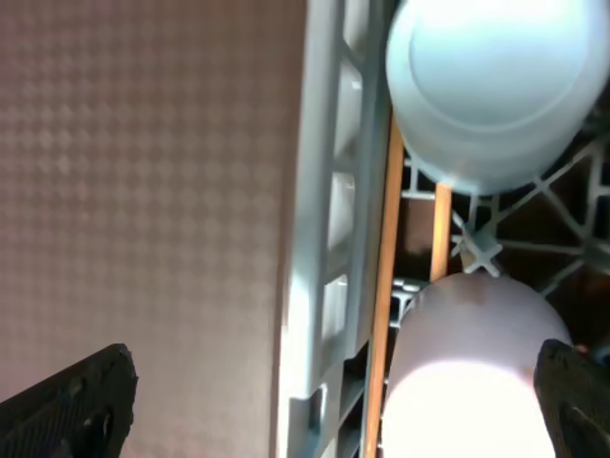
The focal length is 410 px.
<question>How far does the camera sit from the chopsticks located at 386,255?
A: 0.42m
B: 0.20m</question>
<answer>B</answer>
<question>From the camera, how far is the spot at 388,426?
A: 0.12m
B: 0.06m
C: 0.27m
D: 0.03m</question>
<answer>A</answer>
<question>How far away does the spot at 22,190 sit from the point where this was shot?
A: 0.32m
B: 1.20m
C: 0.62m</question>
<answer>A</answer>
